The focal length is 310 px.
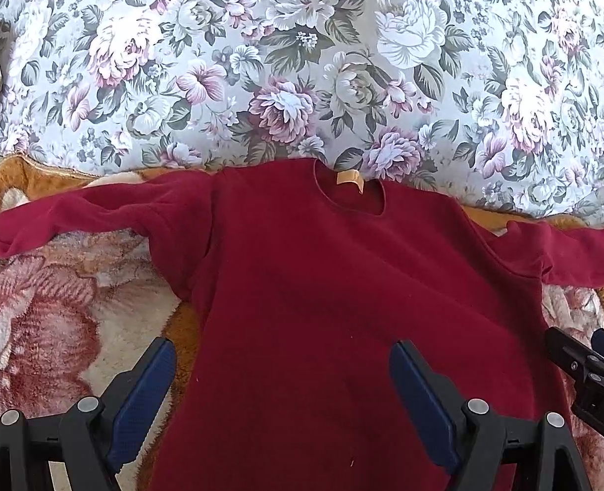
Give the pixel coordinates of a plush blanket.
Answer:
(15,319)

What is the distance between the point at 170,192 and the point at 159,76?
0.206 m

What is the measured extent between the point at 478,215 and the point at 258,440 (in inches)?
15.98

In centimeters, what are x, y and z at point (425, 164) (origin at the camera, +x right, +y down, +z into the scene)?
(16.9, -11.2, 38.4)

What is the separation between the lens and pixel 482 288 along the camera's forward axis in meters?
0.263

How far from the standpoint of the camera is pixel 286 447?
0.154 meters

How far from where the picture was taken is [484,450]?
5.2cm

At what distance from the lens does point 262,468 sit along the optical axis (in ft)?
0.464

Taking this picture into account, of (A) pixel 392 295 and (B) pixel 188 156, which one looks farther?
(B) pixel 188 156

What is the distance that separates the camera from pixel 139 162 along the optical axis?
378 millimetres

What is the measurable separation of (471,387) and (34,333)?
35.8 centimetres

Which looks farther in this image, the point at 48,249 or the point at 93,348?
the point at 48,249

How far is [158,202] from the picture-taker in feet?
0.757

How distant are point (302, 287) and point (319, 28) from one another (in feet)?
1.049

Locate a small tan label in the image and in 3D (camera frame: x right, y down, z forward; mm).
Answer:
(349, 177), at (58, -83, 363)

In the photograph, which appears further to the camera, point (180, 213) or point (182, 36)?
point (182, 36)

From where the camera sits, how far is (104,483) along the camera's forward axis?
0.126ft

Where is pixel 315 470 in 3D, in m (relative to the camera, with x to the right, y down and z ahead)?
(0.010, 0.132, 0.145)

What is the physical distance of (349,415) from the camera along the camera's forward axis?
17.1 cm
